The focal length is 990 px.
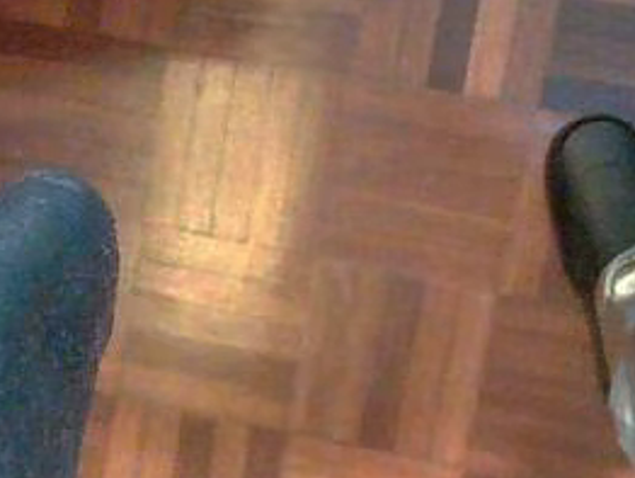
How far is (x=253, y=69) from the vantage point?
673 millimetres

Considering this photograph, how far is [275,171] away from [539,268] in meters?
0.191

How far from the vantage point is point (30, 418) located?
0.073 m

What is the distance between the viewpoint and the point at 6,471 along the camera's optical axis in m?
0.068

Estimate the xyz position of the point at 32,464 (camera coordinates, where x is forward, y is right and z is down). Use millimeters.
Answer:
(73, -21, 16)

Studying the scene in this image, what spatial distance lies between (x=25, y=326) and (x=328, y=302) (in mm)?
619

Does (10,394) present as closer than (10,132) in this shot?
Yes

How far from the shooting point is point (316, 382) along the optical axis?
27.57 inches

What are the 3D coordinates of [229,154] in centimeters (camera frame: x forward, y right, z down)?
(68.5, -6.2, -5.9)

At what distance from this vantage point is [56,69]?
693 millimetres

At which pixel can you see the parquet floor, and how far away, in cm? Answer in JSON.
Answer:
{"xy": [287, 151], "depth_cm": 67.9}

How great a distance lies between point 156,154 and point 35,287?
2.052 ft

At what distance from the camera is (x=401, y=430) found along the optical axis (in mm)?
696

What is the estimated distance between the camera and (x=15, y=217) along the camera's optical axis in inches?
3.36

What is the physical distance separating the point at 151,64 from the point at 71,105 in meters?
0.065

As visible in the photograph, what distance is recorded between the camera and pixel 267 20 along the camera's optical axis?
0.667 metres
